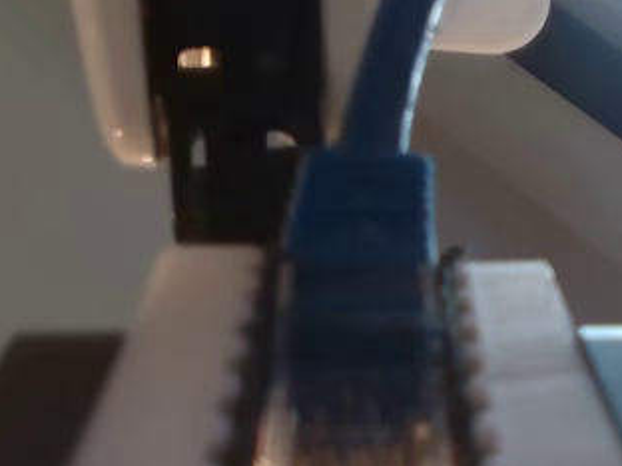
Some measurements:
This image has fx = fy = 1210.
Seen from the camera, the spot at (485,128) lies at a depth of 321 cm.
The spot at (563,106) sits 309 cm from the camera.
The camera is separated from the spot at (549,108) by 311 cm.
The spot at (439,425) appears at a camera distance of 10 cm.
Between the spot at (244,343) and the spot at (533,184), the greater distance from the camera belongs to the spot at (533,184).
The spot at (485,128) and the spot at (439,425) sit about 316 cm from each other.
The Euclidean distance from the spot at (501,124) to the spot at (549,108) measures 14 cm.
